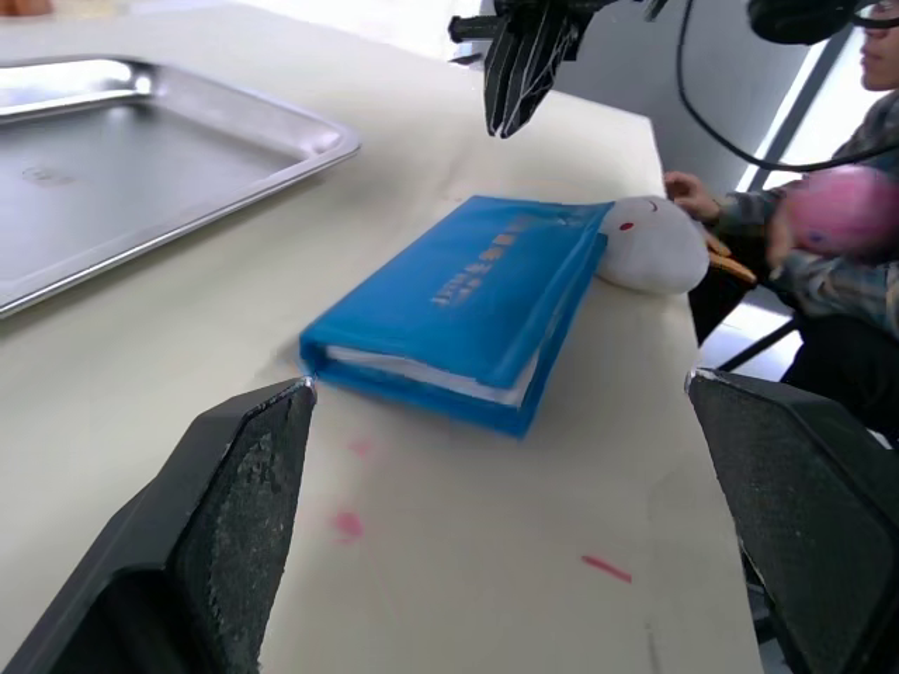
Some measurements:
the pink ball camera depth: 84 cm
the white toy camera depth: 29 cm
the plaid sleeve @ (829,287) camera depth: 85 cm
